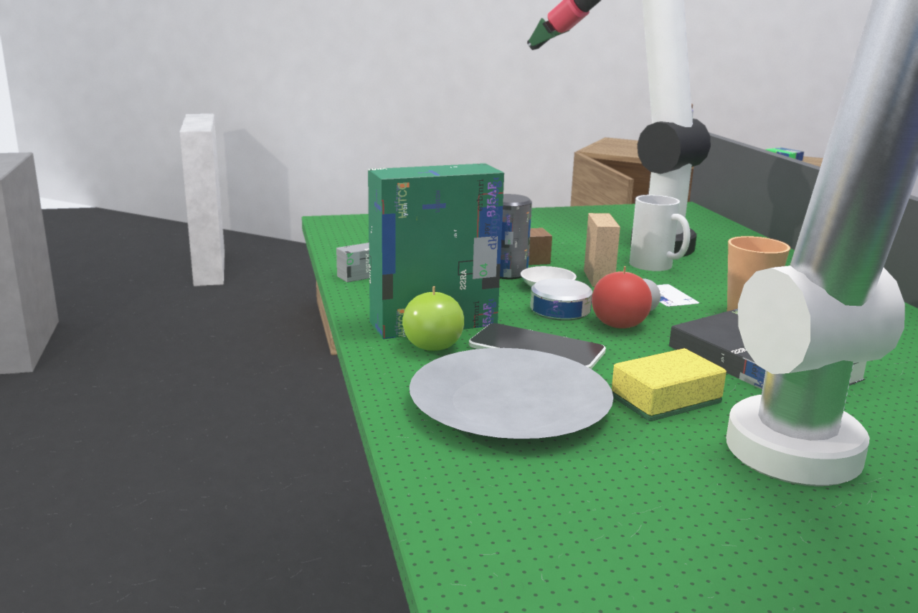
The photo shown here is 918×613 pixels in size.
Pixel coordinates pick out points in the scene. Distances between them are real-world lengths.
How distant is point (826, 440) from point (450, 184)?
513 millimetres

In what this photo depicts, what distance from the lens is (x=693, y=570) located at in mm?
658

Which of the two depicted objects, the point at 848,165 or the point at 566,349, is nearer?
the point at 848,165

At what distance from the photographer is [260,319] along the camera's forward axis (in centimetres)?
356.5

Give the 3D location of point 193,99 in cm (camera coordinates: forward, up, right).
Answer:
(467.8, 114.9, -147.5)

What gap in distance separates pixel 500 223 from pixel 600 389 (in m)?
0.27

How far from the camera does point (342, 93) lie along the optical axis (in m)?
4.26

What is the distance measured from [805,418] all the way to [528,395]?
28.5cm

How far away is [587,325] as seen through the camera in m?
1.14

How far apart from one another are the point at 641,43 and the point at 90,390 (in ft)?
8.40

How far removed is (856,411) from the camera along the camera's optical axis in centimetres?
91.9

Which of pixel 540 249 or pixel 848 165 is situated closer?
pixel 848 165

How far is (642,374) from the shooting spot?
0.90m

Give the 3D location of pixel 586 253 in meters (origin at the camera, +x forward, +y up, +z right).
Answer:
(1.340, 0.084, 0.202)

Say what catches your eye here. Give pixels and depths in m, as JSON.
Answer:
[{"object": "can", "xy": [515, 235], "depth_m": 1.283}]

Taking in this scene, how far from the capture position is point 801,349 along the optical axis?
0.73 meters

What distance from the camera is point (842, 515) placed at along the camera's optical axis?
0.73 metres
